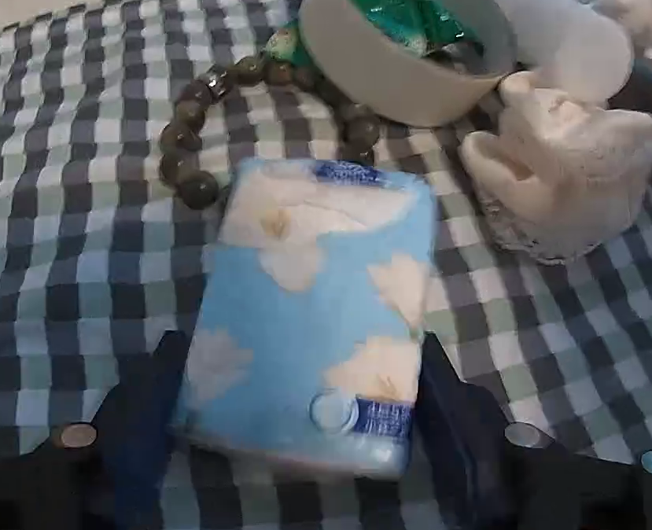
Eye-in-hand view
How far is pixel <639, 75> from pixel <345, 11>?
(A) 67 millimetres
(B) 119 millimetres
(B)
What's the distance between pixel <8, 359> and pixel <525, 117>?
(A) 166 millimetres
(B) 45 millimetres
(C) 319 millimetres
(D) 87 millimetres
(A)
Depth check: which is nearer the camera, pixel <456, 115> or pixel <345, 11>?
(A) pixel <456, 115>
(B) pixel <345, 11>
(B)
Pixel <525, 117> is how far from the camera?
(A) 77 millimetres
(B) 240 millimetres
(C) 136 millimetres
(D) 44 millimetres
(C)
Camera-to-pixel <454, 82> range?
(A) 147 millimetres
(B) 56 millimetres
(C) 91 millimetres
(A)
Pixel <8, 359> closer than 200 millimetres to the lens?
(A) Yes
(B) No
(A)
